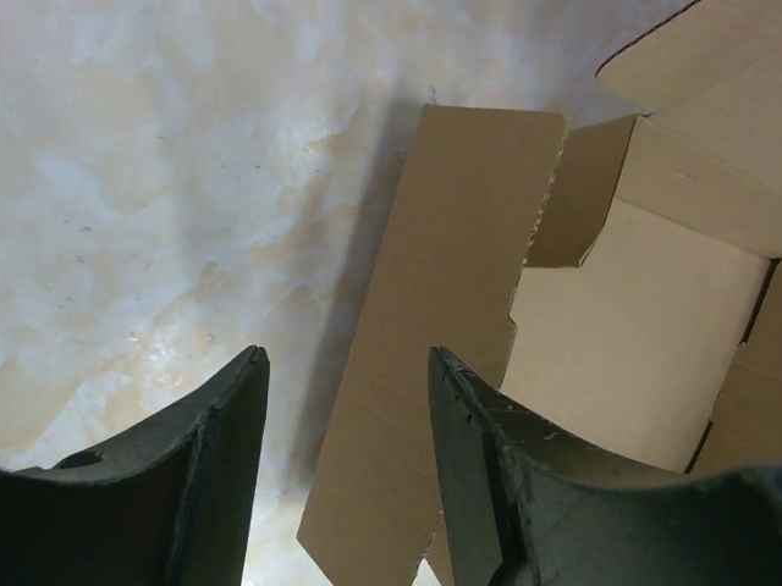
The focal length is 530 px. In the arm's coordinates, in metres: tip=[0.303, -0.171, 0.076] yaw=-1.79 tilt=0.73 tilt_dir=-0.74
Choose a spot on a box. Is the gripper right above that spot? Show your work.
Box: at (682, 354)
Going straight down, the gripper lands at: (281, 305)
Gap right in the image ≈ 0.267 m
Gap up in the image ≈ -0.067 m
Image right, in the arm's axes = (cos(yaw), sin(yaw)) = (cos(-1.79), sin(-1.79)) = (-0.217, -0.976)
Image up, in the arm's axes = (-sin(yaw), cos(yaw)) = (0.976, -0.217)
Move = gap right · image right + gap up · image up = 0.267 · (-0.217, -0.976) + (-0.067) · (0.976, -0.217) = (-0.123, -0.246) m
Target = tip + move = (0.303, -0.171) + (-0.123, -0.246) = (0.180, -0.417) m
Length of the move = √((-0.123)² + (-0.246)²) = 0.275 m
Lined up (within 0.02 m)? 0.275 ≥ 0.02, so no
